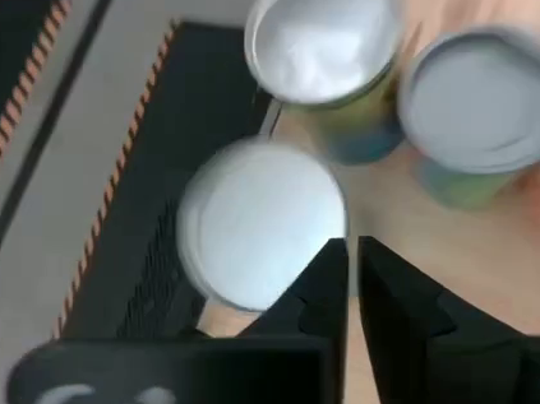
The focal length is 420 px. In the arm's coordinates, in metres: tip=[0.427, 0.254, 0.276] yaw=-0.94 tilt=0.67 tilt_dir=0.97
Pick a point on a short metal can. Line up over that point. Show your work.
Short metal can: at (323, 28)
Where the gripper would land: (389, 279)
Gap right in the picture ≈ -0.012 m
Gap up in the picture ≈ 0.090 m
Picture right, in the arm's axes = (cos(yaw), sin(yaw)) = (cos(-0.94), sin(-0.94)) = (0.590, -0.808)
Picture up, in the arm's axes = (-sin(yaw), cos(yaw)) = (0.808, 0.590)
Move = gap right · picture right + gap up · picture up = -0.012 · (0.590, -0.808) + 0.090 · (0.808, 0.590) = (0.066, 0.063) m
Goal = tip + move = (0.427, 0.254) + (0.066, 0.063) = (0.493, 0.317) m
Length of the move = √(0.066² + 0.063²) = 0.091 m
Lined up before the move (within 0.02 m)? 0.091 ≥ 0.02, so no
